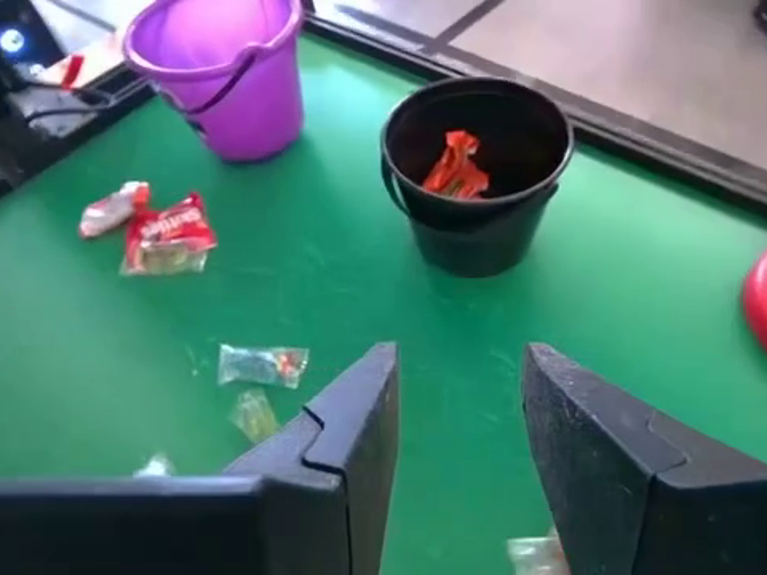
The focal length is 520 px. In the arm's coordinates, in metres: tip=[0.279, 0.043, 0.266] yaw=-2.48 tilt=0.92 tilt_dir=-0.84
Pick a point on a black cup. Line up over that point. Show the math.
Black cup: at (478, 168)
Going straight down, the gripper lands at: (479, 534)
Offset right in the picture ~ 0.016 m
Offset up in the picture ~ 0.313 m
Picture right, in the arm's axes = (cos(yaw), sin(yaw)) = (cos(-2.48), sin(-2.48)) = (-0.789, -0.614)
Picture up, in the arm's axes = (-sin(yaw), cos(yaw)) = (0.614, -0.789)
Move = offset right * picture right + offset up * picture up = 0.016 * (-0.789, -0.614) + 0.313 * (0.614, -0.789) = (0.180, -0.257) m
Goal = tip + move = (0.279, 0.043) + (0.180, -0.257) = (0.459, -0.214) m
Length of the move = sqrt(0.180**2 + (-0.257)**2) = 0.314 m
Lined up before moving (within 0.02 m)? 0.314 >= 0.02, so no
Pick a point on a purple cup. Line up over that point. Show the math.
Purple cup: at (219, 72)
Going straight down, the gripper lands at: (479, 534)
Offset right in the picture ~ -0.199 m
Offset up in the picture ~ 0.342 m
Picture right, in the arm's axes = (cos(yaw), sin(yaw)) = (cos(-2.48), sin(-2.48)) = (-0.789, -0.614)
Picture up, in the arm's axes = (-sin(yaw), cos(yaw)) = (0.614, -0.789)
Move = offset right * picture right + offset up * picture up = -0.199 * (-0.789, -0.614) + 0.342 * (0.614, -0.789) = (0.367, -0.148) m
Goal = tip + move = (0.279, 0.043) + (0.367, -0.148) = (0.646, -0.105) m
Length of the move = sqrt(0.367**2 + (-0.148)**2) = 0.396 m
Lined up before moving (within 0.02 m)? 0.396 >= 0.02, so no
